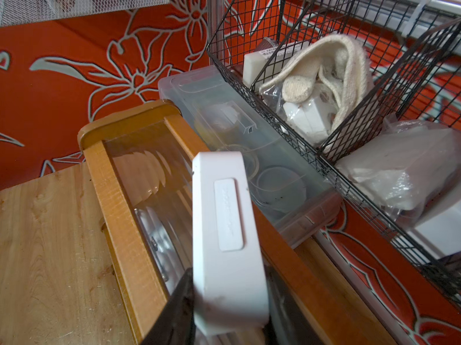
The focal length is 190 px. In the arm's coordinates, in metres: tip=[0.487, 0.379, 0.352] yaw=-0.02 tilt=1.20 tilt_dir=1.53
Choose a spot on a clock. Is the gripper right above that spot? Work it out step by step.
Clock: at (226, 227)
Where the gripper would land: (231, 278)
Gap right in the image ~ -0.003 m
Gap up in the image ~ 0.015 m
Image right, in the arm's axes = (cos(yaw), sin(yaw)) = (cos(-0.02), sin(-0.02)) = (1.000, -0.020)
Image up, in the arm's axes = (-sin(yaw), cos(yaw)) = (0.020, 1.000)
Move = gap right * image right + gap up * image up = -0.003 * (1.000, -0.020) + 0.015 * (0.020, 1.000) = (-0.003, 0.015) m
Goal = tip + move = (0.487, 0.379) + (-0.003, 0.015) = (0.484, 0.394) m
Distance to move = sqrt((-0.003)**2 + 0.015**2) = 0.015 m
Lined up (within 0.02 m)? 0.015 < 0.02, so yes
